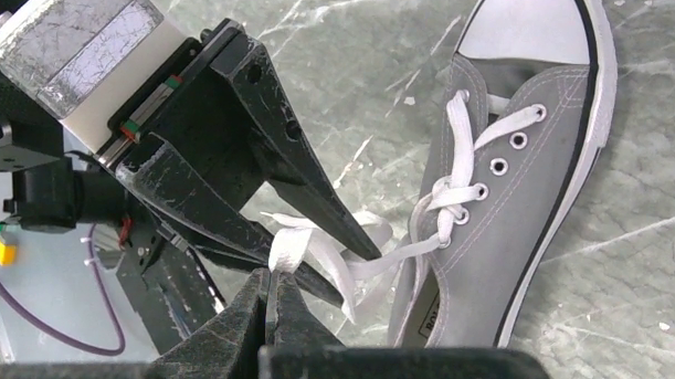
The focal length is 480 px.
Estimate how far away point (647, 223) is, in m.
0.249
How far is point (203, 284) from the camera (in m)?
0.492
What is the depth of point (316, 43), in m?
0.402
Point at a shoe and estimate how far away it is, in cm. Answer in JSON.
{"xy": [529, 99], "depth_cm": 24.7}
